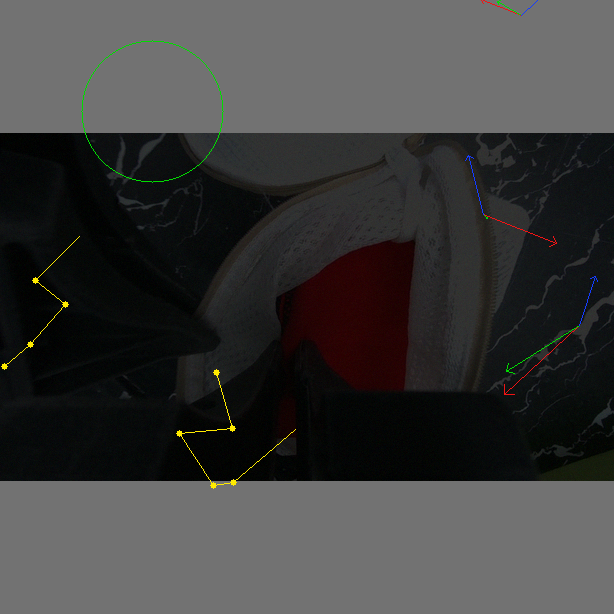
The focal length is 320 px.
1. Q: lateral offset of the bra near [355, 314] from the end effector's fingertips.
About 0.032 m right.
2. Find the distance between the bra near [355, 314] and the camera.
Depth: 0.155 m.
